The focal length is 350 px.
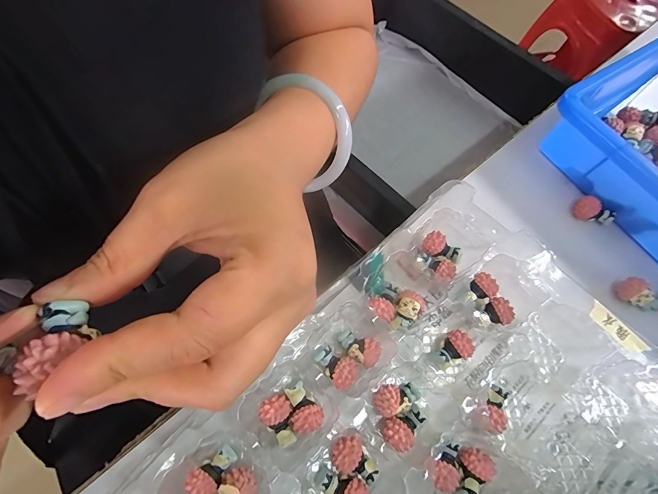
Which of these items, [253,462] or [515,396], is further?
[515,396]

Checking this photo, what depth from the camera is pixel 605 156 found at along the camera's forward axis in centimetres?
26.5

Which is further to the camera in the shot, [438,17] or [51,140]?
[438,17]

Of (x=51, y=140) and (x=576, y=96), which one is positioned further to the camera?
(x=576, y=96)

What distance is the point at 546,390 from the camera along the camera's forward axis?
242mm

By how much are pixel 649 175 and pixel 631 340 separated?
121 millimetres

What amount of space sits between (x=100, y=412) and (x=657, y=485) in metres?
0.48

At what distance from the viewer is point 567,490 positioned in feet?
0.72

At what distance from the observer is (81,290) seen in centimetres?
10.8

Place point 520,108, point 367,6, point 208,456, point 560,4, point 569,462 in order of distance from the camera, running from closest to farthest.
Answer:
1. point 208,456
2. point 569,462
3. point 367,6
4. point 520,108
5. point 560,4

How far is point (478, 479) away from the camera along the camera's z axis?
8.05 inches

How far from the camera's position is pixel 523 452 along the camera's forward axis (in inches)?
8.92

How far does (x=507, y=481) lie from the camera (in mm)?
218

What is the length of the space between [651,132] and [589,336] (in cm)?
21.1

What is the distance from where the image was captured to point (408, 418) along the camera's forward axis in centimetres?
21.7

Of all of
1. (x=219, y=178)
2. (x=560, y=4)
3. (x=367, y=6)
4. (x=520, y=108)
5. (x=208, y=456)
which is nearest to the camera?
(x=219, y=178)

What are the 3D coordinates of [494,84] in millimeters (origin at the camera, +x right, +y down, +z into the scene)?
(332, -326, 696)

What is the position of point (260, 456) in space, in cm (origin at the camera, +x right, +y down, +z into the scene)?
(-4.2, 12.9, 21.2)

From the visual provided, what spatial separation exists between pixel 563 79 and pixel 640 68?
26.7cm

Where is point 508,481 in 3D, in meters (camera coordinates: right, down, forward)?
(0.113, 0.148, 0.218)

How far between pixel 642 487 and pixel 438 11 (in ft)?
2.53

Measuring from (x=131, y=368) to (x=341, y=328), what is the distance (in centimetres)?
17.0

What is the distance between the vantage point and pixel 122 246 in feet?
0.37
